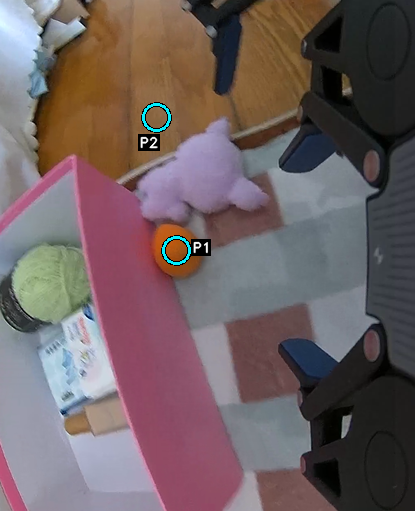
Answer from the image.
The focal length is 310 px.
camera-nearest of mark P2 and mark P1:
mark P1
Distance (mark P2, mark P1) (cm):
19.9
